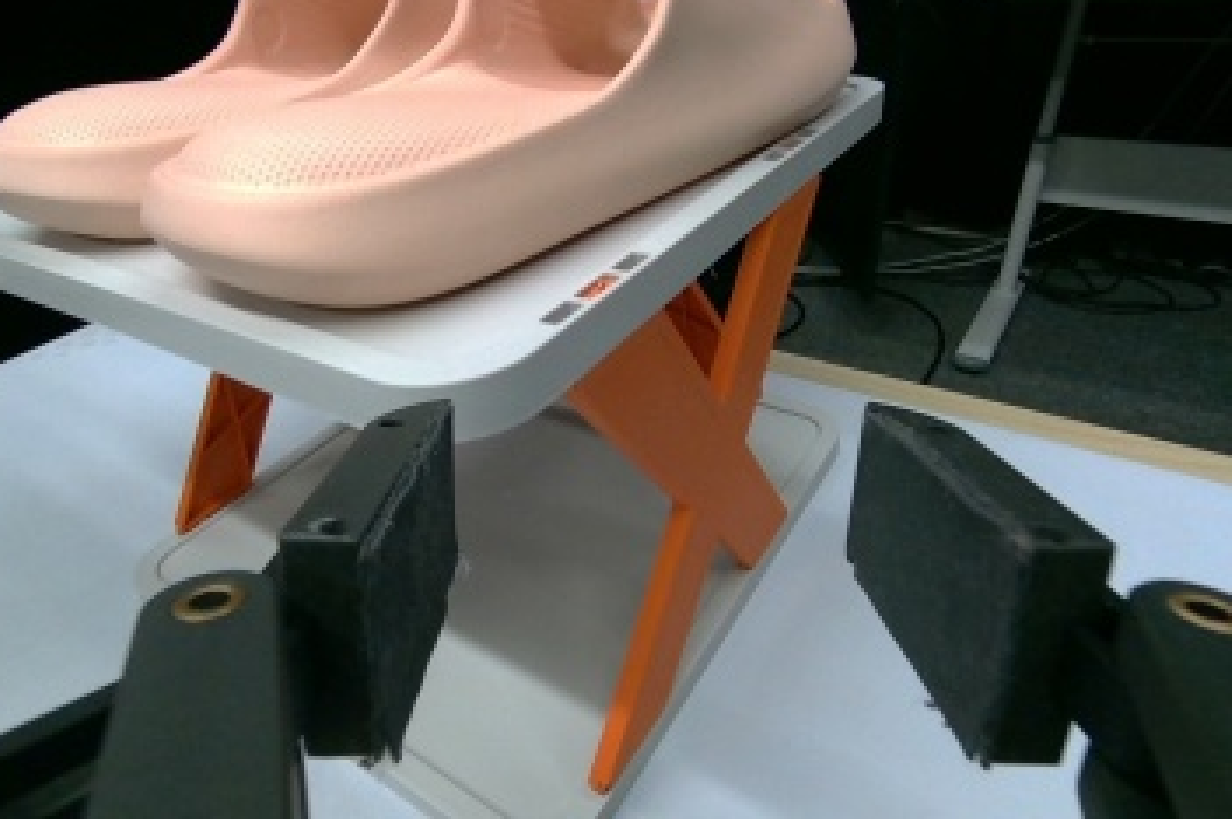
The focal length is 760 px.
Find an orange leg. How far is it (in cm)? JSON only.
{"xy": [239, 407], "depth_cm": 36.0}
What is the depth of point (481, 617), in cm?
30.0
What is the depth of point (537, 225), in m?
0.171
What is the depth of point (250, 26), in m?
0.283
